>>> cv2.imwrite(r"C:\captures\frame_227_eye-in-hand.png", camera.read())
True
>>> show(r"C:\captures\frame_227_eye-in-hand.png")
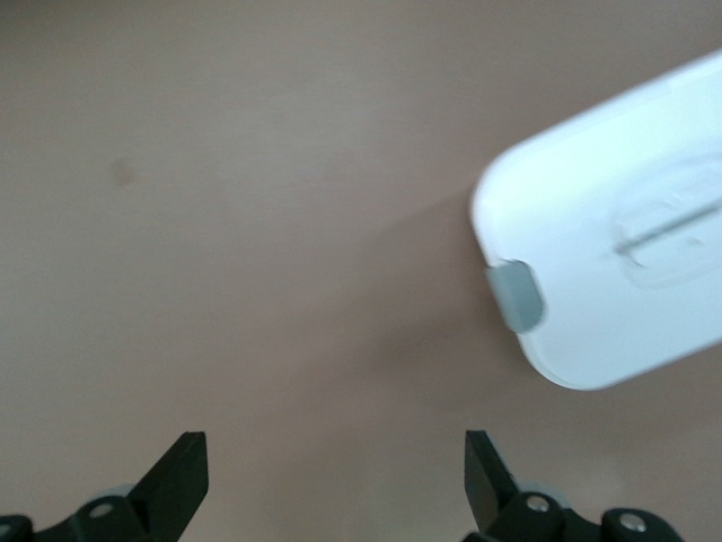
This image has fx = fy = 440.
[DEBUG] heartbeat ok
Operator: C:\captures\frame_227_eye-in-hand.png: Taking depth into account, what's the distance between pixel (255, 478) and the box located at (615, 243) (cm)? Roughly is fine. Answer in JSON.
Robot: {"result_cm": 49}
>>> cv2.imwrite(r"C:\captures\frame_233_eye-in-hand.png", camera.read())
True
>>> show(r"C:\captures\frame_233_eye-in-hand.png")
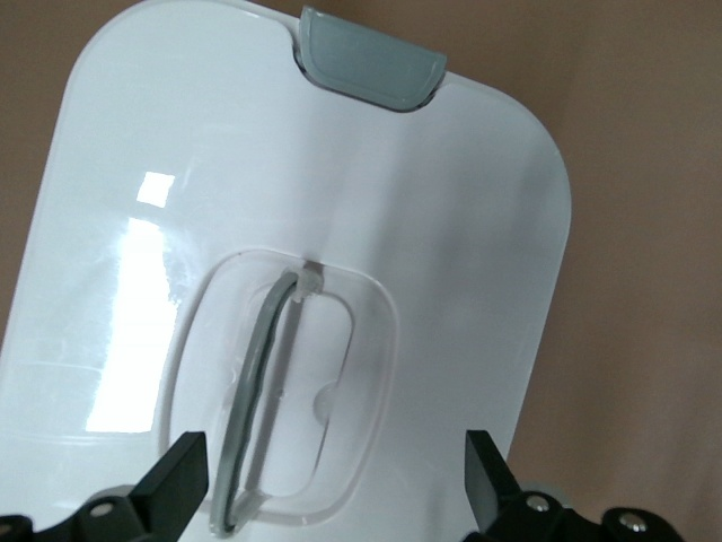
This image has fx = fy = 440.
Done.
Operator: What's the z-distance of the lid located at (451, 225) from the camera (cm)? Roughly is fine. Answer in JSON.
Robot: {"result_cm": 24}
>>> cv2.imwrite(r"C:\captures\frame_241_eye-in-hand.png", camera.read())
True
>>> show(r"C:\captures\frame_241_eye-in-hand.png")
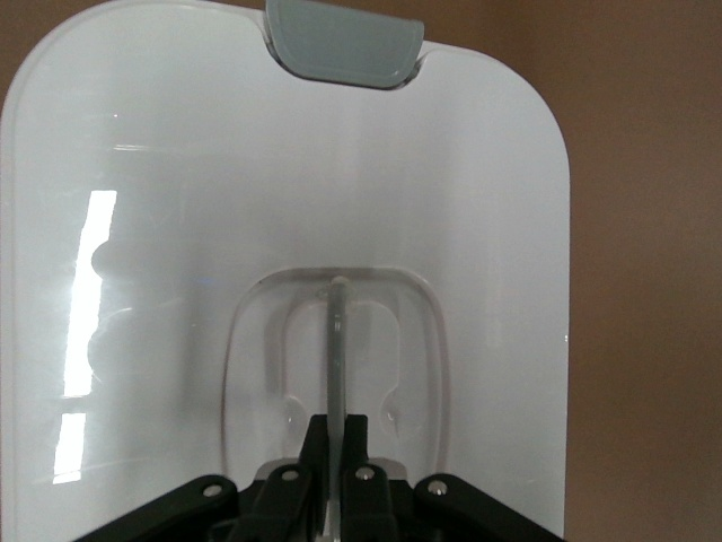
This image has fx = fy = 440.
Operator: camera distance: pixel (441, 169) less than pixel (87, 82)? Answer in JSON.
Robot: {"result": false}
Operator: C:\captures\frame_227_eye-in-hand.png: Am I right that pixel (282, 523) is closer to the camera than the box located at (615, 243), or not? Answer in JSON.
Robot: {"result": false}
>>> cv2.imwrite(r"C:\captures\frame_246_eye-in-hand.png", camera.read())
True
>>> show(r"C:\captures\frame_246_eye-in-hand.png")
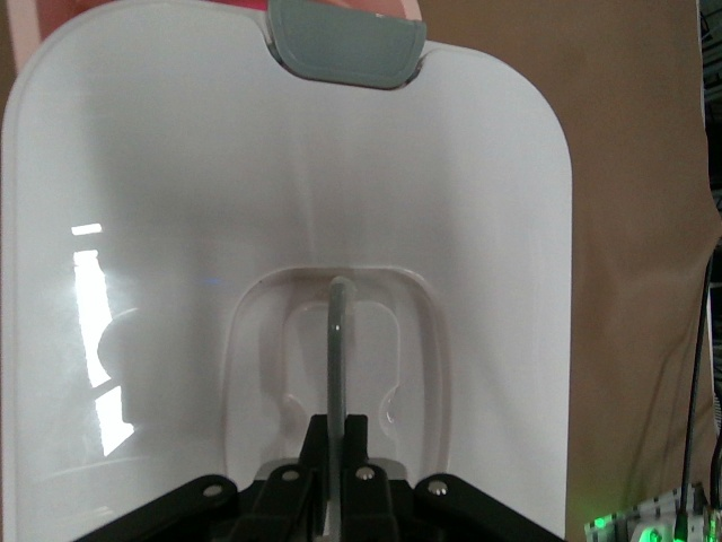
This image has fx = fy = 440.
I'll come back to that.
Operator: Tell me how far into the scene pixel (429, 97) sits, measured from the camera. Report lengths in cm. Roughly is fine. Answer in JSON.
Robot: {"result_cm": 21}
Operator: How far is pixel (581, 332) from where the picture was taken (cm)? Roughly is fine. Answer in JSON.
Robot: {"result_cm": 48}
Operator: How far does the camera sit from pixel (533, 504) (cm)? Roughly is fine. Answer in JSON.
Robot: {"result_cm": 22}
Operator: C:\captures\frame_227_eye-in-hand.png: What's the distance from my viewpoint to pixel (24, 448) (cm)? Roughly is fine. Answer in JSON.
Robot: {"result_cm": 54}
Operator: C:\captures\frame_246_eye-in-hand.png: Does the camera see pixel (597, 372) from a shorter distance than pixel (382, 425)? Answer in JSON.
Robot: {"result": false}
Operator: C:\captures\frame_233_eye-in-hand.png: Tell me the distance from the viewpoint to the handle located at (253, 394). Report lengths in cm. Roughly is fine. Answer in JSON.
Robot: {"result_cm": 21}
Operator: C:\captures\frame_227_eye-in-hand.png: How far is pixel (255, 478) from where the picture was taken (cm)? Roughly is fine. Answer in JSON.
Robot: {"result_cm": 55}
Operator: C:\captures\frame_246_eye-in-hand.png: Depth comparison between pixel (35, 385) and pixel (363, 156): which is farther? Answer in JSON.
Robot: {"result": "pixel (363, 156)"}
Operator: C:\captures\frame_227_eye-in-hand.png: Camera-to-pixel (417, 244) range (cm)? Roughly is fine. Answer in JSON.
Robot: {"result_cm": 48}
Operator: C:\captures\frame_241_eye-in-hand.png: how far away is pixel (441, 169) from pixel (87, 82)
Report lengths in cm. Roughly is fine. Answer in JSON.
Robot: {"result_cm": 15}
